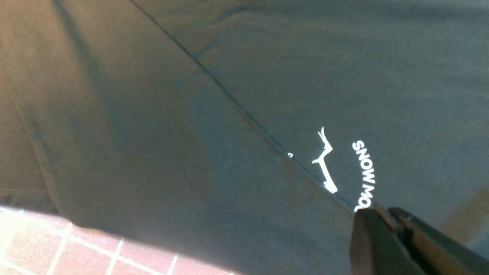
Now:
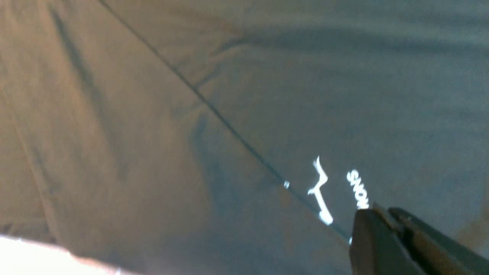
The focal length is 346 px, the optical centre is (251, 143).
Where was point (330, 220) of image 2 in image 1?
[334, 190]
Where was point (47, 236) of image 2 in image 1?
[48, 207]
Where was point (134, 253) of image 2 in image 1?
[136, 224]
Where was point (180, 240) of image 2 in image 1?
[182, 211]
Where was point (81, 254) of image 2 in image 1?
[83, 225]
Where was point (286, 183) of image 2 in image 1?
[290, 153]
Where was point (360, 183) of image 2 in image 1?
[366, 153]
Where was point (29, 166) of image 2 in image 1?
[28, 138]
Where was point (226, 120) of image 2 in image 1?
[228, 90]
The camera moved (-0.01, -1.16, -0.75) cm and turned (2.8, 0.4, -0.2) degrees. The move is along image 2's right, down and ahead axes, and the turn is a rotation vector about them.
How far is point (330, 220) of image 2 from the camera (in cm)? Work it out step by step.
Same point in image 1: (334, 190)
Lens distortion: small
With the camera's turn undone = (334, 190) rotated by (-2.8, -0.4, 0.2) degrees = (332, 208)
Disparity in y = 208 − 220 = -12 px
Pixels from centre = 208 − 143 = 65 px
Depth = (focal length × move down − pixels from centre × move ahead) ÷ disparity = (346 × (-1.16) − 65 × (-0.75)) ÷ (-12) = (-401.36 − (-48.75)) ÷ (-12) = -352.61 ÷ (-12) = 29.4 cm
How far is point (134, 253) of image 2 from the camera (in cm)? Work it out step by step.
Same point in image 1: (136, 224)
Lens distortion: small
With the camera's turn undone = (136, 224) rotated by (-2.8, -0.4, 0.2) degrees = (132, 242)
Disparity in y = 242 − 253 = -11 px
Pixels from centre = 242 − 143 = 99 px
Depth = (focal length × move down − pixels from centre × move ahead) ÷ disparity = (346 × (-1.16) − 99 × (-0.75)) ÷ (-11) = (-401.36 − (-74.25)) ÷ (-11) = -327.11 ÷ (-11) = 29.7 cm
